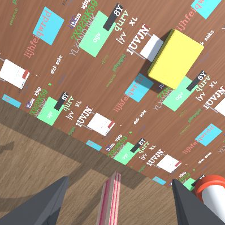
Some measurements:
To point the jaws dead-on at the sponge, how much should they move horizontally and vertically in the gripper frame? Give it in meters. right: 0.074 and up: 0.032
How far is it, along the gripper's heading, from the fingertips to the sponge? Give it in meters. 0.227
